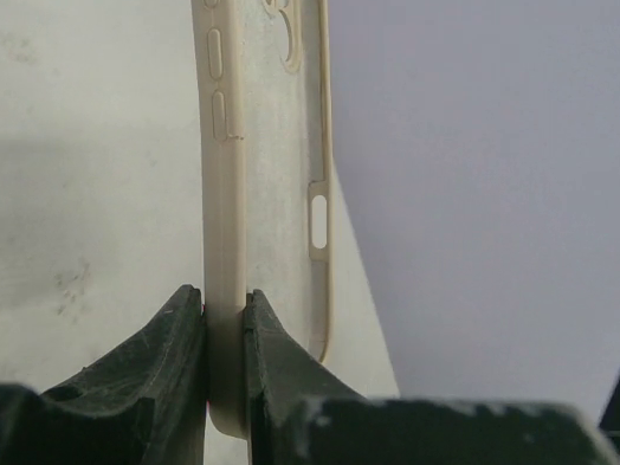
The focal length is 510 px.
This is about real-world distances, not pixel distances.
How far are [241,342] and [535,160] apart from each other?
0.679 meters

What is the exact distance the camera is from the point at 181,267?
36.4 cm

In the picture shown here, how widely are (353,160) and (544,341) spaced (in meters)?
0.362

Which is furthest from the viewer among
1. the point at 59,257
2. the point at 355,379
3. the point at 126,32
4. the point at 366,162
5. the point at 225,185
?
the point at 366,162

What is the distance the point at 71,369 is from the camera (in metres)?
0.257

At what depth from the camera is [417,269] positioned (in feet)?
2.543

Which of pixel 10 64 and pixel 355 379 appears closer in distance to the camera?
pixel 10 64

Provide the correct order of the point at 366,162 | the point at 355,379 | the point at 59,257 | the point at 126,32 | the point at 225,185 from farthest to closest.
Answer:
the point at 366,162 → the point at 355,379 → the point at 126,32 → the point at 59,257 → the point at 225,185

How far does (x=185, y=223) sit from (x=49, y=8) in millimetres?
170

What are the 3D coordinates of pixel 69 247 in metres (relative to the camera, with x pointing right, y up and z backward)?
(-0.136, -0.009, -0.275)

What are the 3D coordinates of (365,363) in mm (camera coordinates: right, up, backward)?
(66, -164, -651)

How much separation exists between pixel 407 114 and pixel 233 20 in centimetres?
67.1

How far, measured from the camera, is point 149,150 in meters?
0.366

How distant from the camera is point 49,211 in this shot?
0.268 meters

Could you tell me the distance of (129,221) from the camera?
1.069ft

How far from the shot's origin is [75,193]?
0.947 ft

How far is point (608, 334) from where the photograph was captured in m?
0.701

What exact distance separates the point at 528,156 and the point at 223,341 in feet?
2.230

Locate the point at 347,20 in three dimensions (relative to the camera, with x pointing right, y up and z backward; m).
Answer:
(0.053, 0.316, -0.780)

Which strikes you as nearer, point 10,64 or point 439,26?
point 10,64

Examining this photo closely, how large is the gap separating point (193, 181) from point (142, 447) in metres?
0.362

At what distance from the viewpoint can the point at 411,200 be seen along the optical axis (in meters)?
0.771
